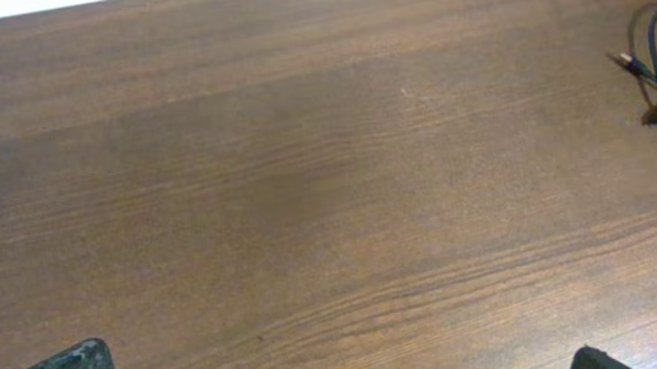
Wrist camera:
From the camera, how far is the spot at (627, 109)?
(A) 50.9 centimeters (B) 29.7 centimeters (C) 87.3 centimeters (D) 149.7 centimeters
(A) 50.9 centimeters
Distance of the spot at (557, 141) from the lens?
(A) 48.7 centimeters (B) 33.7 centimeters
(A) 48.7 centimeters
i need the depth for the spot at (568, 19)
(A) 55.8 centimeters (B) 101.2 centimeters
(A) 55.8 centimeters
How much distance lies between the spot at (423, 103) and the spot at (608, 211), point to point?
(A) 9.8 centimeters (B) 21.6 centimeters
(B) 21.6 centimeters
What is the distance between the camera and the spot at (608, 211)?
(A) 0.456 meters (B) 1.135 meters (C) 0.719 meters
(A) 0.456 meters
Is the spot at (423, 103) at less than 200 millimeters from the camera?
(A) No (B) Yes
(A) No
